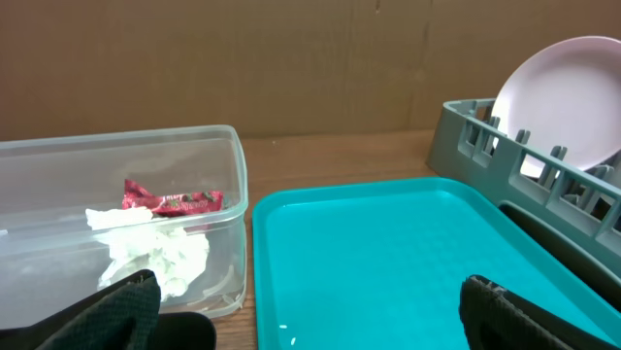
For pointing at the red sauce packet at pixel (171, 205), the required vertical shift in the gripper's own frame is down.
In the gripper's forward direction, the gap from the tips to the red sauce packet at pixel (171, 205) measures 0.222 m.
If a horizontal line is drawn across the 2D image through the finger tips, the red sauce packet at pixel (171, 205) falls above it.
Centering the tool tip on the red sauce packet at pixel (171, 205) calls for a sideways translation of 0.152 m to the left.
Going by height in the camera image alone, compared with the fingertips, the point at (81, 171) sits higher.
